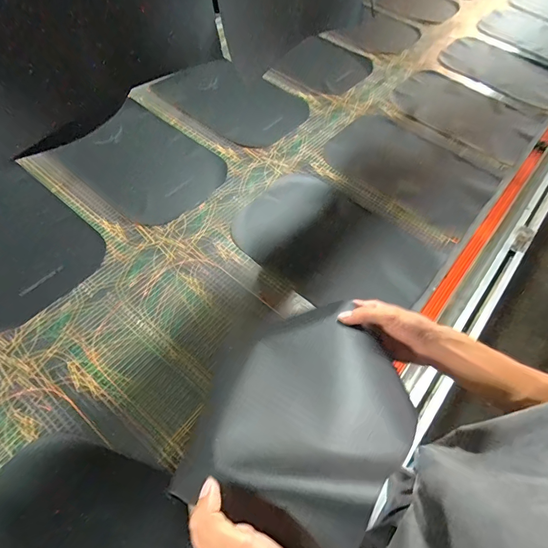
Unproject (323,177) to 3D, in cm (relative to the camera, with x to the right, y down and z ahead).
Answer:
(13.9, -26.9, 104.0)

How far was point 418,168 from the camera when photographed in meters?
1.15

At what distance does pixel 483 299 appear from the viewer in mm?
921

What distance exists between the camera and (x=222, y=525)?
0.26 m

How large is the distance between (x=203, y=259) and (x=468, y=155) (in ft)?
3.14

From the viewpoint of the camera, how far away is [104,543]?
0.55m

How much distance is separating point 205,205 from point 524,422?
0.79 m

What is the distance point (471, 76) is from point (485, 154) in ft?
1.28

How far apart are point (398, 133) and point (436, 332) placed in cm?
91.0

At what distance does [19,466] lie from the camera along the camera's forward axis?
0.61 m

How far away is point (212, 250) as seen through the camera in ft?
2.89

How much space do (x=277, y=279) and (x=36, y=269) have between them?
0.52 meters

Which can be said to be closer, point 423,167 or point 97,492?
point 97,492

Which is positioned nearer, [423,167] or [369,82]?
[423,167]

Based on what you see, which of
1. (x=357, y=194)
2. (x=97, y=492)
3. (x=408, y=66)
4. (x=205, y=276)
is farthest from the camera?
(x=408, y=66)

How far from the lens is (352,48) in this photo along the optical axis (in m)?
1.47

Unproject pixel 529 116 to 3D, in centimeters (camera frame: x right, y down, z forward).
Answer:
(99.5, -61.5, 145.0)

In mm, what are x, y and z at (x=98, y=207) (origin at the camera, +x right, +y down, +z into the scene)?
(-437, -166, 927)

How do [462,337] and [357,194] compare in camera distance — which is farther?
[357,194]

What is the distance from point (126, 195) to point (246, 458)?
0.81 meters

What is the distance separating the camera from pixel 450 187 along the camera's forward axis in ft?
3.76

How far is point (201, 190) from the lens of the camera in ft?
3.21

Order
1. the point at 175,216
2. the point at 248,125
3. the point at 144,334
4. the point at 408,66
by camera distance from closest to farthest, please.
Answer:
the point at 144,334 → the point at 175,216 → the point at 248,125 → the point at 408,66
